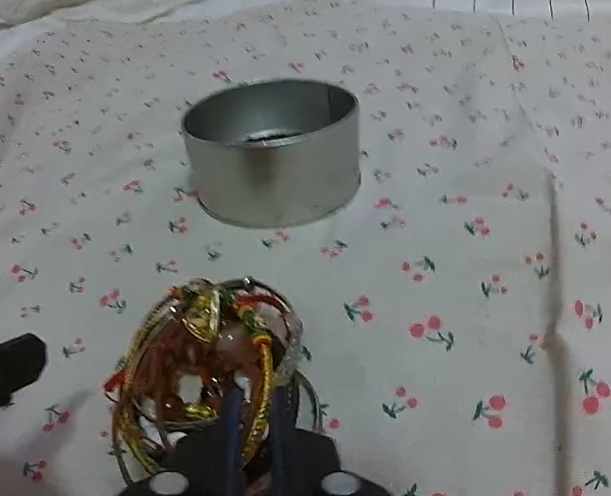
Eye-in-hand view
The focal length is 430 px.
(1) the depth at the spot at (492, 410) (inches)? Digits only.
Solution: 5.6
(2) depth of the cherry-print sheet seen at (535, 315)
Answer in inches. Digits only. Write "unknown" for anything that's not in the picture.
Solution: 6.5
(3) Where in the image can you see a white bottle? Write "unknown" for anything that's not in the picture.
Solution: unknown
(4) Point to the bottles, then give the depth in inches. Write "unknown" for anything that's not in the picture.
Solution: unknown
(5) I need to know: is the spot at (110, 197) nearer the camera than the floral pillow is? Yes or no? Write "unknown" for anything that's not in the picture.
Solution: unknown
(6) Figure out whether the spot at (149, 204) or the spot at (269, 60) is nearer the camera.
Solution: spot at (149, 204)
(7) Find a round metal tin. Give the pixel, then the depth in inches. Write "unknown" for anything that's not in the picture.
Solution: (270, 168), 8.1 inches
